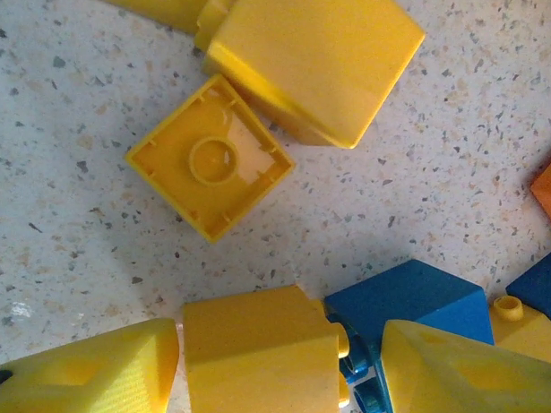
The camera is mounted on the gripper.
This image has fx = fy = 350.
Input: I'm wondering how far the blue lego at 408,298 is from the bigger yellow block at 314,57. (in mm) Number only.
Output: 78
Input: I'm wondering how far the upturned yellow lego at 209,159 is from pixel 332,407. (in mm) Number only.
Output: 73
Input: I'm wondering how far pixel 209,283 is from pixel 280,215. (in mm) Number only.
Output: 31
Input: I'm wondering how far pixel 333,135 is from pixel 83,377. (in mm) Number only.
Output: 75
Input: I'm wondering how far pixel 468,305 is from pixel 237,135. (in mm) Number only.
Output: 82
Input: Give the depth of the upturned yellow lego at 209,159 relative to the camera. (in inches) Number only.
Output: 3.6
